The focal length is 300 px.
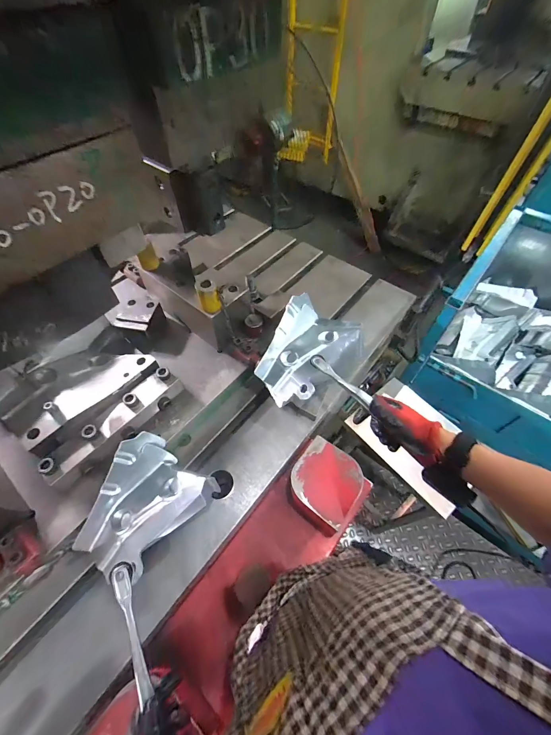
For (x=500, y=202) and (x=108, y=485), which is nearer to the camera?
(x=108, y=485)

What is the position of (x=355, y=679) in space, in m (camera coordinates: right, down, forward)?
(0.050, 0.196, 0.187)

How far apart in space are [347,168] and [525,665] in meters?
2.667

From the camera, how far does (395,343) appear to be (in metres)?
0.873

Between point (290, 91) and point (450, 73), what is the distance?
0.950m

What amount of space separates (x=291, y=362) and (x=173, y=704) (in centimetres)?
49.0

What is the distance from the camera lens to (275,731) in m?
0.191

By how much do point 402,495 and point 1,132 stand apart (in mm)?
1370

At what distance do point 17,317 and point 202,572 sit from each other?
1.466 feet

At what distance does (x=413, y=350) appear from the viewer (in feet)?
3.022

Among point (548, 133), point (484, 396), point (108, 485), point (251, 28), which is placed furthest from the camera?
point (484, 396)

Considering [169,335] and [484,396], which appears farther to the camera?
[484,396]

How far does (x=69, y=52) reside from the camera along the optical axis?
0.230 meters

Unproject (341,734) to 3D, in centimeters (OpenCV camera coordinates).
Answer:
(3.8, 20.9, 17.0)

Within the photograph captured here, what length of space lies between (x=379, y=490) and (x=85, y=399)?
3.762 feet

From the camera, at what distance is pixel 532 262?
122.7 cm

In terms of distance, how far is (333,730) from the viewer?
17.3 centimetres

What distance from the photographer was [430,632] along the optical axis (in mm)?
188

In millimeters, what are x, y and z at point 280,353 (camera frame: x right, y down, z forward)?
(10, -27, 595)

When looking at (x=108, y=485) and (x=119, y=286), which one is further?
(x=119, y=286)

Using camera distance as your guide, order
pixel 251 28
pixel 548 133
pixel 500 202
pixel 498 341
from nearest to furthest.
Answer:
pixel 251 28 → pixel 548 133 → pixel 500 202 → pixel 498 341

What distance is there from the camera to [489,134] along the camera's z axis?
62.56 inches

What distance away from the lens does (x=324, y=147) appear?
2.248m
